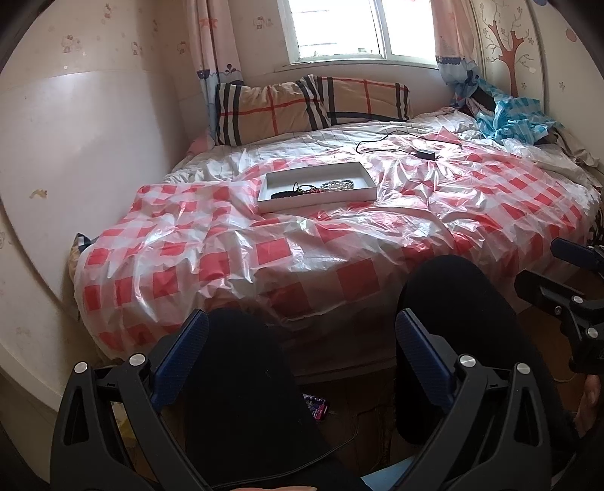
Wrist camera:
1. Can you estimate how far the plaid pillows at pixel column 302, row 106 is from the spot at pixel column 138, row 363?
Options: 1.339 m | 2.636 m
1.339 m
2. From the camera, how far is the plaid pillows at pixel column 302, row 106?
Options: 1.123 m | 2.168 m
1.123 m
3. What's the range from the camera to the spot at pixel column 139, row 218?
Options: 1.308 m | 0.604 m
0.604 m
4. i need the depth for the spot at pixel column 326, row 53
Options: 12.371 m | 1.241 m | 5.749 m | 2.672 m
1.241 m
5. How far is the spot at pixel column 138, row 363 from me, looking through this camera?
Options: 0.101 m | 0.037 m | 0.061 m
0.061 m
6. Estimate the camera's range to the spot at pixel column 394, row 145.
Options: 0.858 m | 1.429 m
0.858 m
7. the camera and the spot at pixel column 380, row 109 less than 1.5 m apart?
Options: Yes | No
Yes
